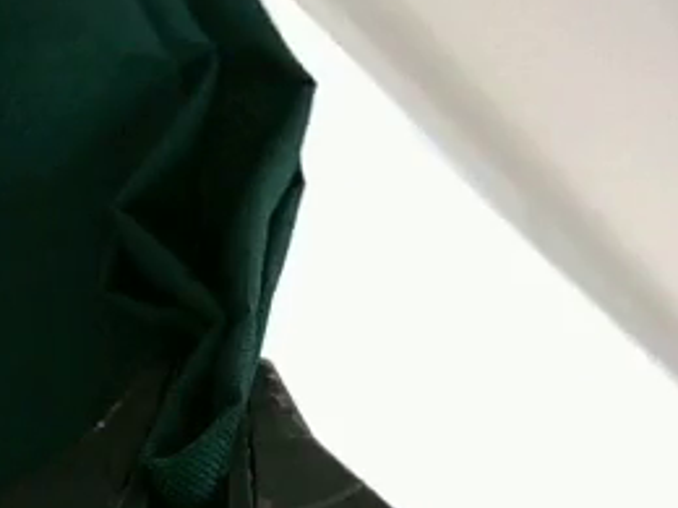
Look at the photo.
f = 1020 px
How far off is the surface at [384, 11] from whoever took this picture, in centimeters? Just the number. 47.9
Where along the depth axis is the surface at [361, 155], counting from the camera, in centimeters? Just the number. 47.0
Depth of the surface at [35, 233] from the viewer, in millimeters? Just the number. 181
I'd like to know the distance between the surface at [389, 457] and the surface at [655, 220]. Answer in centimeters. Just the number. 24.2
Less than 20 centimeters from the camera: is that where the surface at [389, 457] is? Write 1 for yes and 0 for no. 0
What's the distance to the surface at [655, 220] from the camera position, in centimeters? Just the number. 59.7
